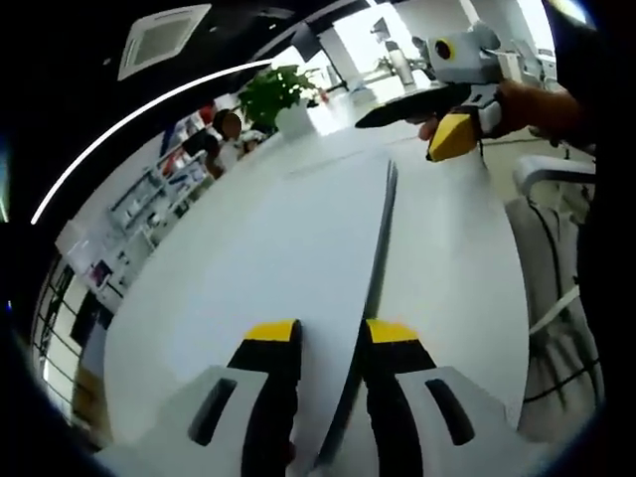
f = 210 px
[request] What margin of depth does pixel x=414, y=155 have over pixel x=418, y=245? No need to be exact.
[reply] 10 centimeters.
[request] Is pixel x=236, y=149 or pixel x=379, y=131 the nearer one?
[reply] Pixel x=379, y=131.
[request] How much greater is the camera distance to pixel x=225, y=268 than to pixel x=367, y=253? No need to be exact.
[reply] 10 centimeters.
